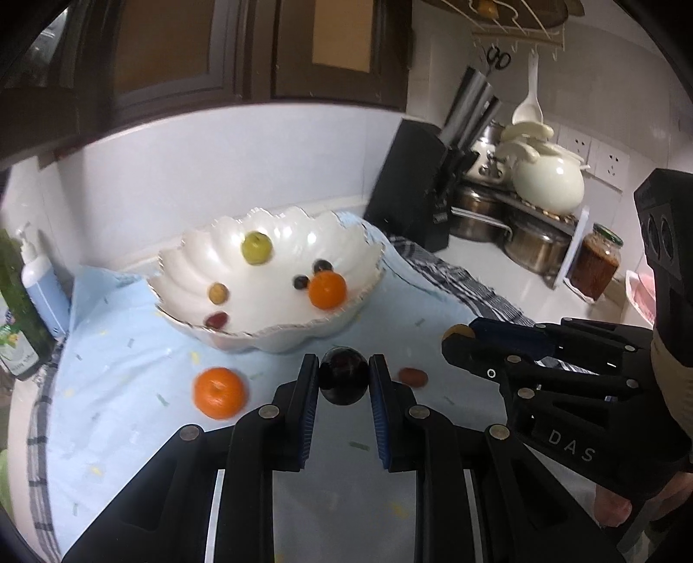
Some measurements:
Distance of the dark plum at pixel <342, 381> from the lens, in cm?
11.4 cm.
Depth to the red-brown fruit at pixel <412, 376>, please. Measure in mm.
238 mm.
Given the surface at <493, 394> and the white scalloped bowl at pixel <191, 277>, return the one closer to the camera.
The surface at <493, 394>.
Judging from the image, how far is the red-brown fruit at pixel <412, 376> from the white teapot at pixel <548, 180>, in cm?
40.9 cm.
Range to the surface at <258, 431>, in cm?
6.7 cm.
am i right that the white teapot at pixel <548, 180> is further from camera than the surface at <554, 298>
Nope.
